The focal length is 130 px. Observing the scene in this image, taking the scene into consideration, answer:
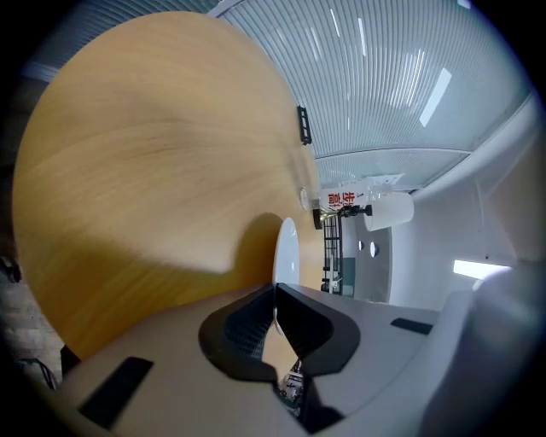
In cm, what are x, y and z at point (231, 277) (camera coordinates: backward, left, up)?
(-10.0, 3.4, -4.9)

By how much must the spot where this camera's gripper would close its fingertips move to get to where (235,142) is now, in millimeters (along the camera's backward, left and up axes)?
(-6, 44, 130)

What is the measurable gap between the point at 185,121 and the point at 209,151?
0.03m

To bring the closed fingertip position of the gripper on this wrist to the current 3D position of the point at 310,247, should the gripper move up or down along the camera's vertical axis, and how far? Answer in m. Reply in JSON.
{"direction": "down", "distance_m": 0.037}

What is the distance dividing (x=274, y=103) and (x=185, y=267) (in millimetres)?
321

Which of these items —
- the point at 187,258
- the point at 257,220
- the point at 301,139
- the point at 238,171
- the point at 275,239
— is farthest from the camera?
the point at 301,139

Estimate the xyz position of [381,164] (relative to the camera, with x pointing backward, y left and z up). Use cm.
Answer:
(-97.3, -105.5, 53.1)

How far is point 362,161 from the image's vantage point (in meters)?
0.98

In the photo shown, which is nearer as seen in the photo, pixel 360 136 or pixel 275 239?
pixel 275 239

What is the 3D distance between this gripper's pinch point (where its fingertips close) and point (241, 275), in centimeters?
3.7

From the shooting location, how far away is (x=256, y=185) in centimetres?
14.5

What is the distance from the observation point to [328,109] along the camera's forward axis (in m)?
0.54

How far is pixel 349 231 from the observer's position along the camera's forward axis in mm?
4166

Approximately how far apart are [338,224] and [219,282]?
3.11 m

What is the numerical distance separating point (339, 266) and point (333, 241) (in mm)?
558

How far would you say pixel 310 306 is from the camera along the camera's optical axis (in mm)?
67

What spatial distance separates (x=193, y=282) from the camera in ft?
0.23

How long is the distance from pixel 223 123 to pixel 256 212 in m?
0.10

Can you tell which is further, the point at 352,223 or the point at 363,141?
the point at 352,223

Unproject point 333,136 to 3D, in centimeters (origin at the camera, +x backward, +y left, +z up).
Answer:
(-73.8, -40.9, 56.2)

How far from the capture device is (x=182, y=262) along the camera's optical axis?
2.60 inches

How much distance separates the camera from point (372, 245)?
326.7 centimetres

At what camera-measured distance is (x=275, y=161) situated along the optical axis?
201mm

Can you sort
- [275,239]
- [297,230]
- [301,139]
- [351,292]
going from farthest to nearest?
[351,292], [301,139], [297,230], [275,239]

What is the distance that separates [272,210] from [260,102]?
0.18 m

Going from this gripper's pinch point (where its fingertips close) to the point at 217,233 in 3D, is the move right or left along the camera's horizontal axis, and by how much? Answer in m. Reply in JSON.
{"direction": "left", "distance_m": 0.049}

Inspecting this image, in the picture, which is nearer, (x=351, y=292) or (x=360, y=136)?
(x=360, y=136)
